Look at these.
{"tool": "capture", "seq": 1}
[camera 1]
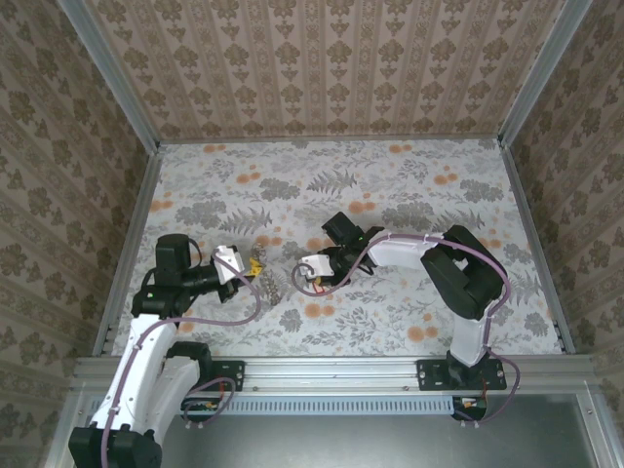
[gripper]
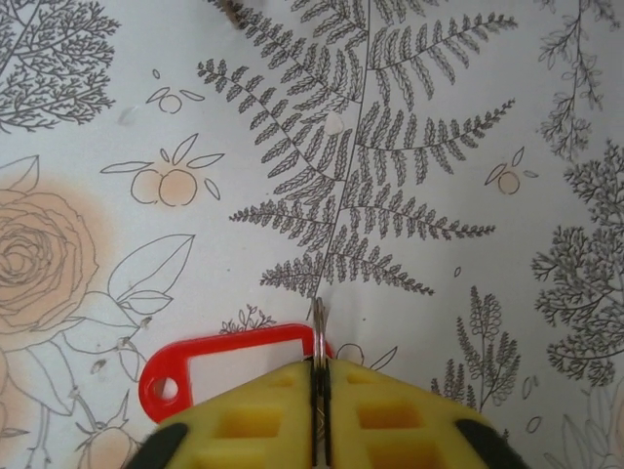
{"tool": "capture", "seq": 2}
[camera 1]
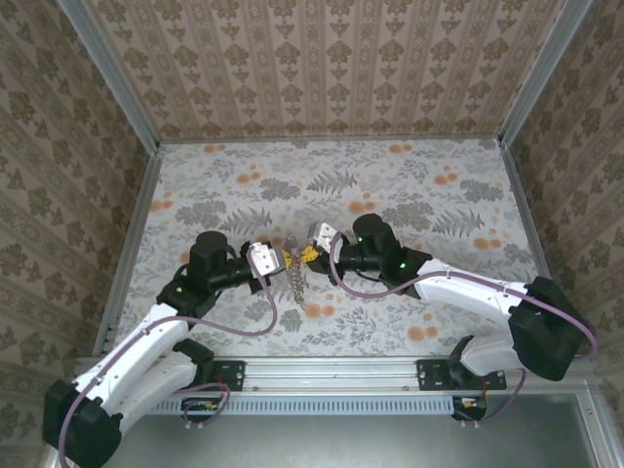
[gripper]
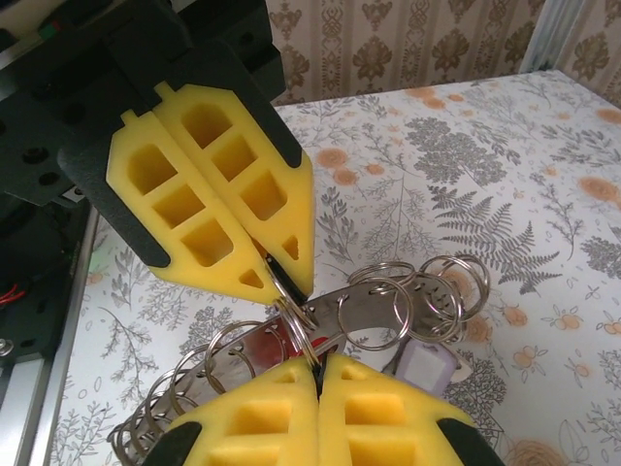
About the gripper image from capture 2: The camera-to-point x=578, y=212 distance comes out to 15.7 inches.
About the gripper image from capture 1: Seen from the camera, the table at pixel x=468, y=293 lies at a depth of 4.4 inches.
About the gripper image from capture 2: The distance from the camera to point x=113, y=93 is 3.7 inches.
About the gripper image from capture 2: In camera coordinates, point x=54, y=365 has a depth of 11.6 inches.
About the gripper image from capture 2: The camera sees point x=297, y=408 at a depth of 2.7 inches.
